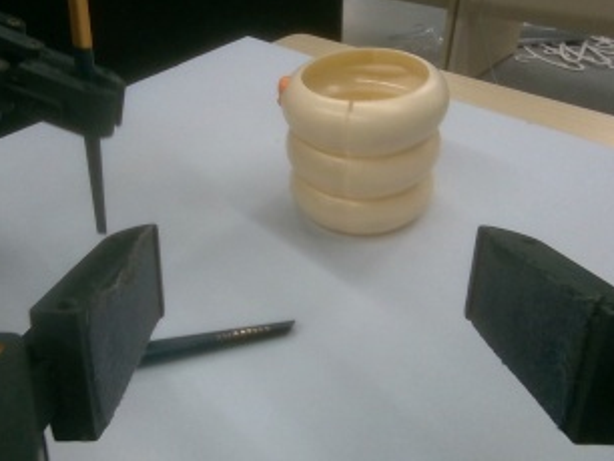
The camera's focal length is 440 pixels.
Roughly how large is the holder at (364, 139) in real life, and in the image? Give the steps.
Real span: about 13.0 cm
Edges: (364, 49), (364, 235)
Span in pixels = 235 - 49 = 186 px
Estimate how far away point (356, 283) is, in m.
0.274
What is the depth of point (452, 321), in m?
0.247
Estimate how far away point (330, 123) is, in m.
0.248
